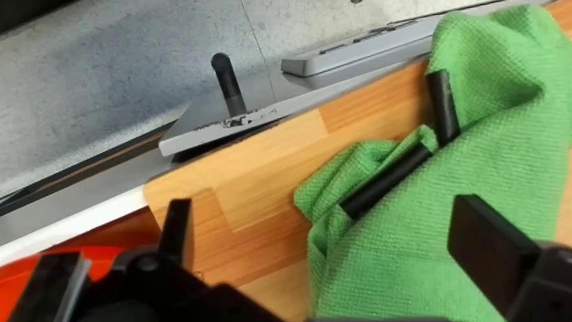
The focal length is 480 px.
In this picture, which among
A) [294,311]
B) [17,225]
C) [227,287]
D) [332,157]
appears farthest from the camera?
[17,225]

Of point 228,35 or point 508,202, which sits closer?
point 508,202

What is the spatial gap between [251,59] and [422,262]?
2.122ft

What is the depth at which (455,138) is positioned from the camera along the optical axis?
24.5 centimetres

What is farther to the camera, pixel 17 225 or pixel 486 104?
pixel 17 225

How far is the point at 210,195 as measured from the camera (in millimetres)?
269

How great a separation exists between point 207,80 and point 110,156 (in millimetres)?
214

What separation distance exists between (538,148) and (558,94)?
2.6 cm

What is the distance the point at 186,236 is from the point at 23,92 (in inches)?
32.15

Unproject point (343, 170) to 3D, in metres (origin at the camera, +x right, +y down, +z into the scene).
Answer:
(0.030, 0.005, 0.254)

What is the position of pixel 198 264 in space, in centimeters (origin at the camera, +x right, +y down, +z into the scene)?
(-5.2, 6.1, 27.7)

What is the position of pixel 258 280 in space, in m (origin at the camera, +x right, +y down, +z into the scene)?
(-0.017, 0.073, 0.287)

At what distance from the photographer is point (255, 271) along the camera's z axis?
0.930 feet

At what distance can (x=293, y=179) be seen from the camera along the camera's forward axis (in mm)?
272

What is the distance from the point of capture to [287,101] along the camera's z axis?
279 mm

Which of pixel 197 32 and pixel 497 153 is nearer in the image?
pixel 497 153

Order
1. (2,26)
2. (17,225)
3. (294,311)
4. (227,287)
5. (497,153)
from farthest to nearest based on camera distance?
(2,26) > (17,225) > (294,311) > (497,153) > (227,287)

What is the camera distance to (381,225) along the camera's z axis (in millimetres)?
233

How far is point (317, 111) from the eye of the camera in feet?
0.87

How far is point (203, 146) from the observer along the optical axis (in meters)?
0.28

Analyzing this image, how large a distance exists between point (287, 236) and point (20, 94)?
723 millimetres

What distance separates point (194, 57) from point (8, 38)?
1.055ft

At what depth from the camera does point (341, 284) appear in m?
0.23
